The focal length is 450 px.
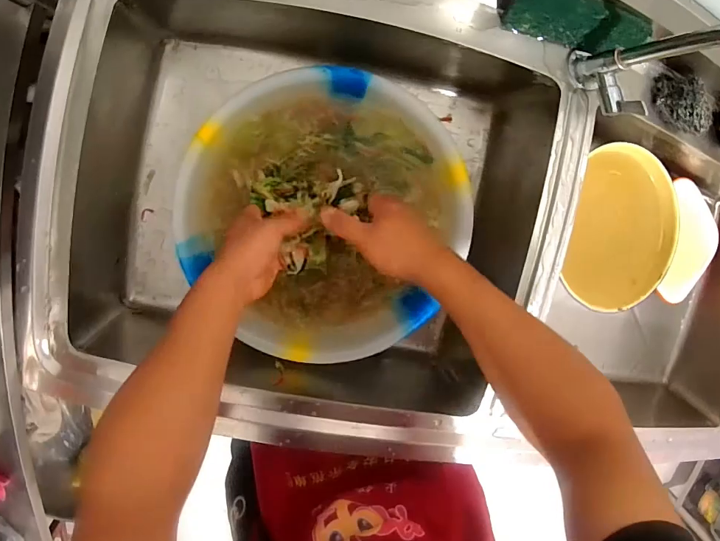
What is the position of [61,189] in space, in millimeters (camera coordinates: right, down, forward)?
(-319, -91, 405)

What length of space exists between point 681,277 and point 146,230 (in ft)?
2.989

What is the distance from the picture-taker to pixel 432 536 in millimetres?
477

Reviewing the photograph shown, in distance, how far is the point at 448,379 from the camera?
61.4cm

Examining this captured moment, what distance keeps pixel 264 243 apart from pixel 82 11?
334 mm

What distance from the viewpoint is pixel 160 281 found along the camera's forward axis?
0.640 meters

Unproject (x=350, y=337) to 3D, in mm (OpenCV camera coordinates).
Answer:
(-12, 88, 597)

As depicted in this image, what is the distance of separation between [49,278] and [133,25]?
310mm

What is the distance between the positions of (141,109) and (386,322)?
1.472 ft

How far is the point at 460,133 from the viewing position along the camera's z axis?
0.628 metres

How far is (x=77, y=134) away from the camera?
0.395 meters

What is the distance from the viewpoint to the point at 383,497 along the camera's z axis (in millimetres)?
531

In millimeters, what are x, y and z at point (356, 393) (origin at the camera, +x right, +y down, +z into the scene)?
(-4, 170, 614)

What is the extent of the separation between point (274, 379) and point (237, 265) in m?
0.175

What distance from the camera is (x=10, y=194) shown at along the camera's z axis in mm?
521

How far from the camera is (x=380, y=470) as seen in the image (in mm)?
590

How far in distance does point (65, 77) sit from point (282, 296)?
0.390 m

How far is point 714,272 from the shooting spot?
2.310 feet
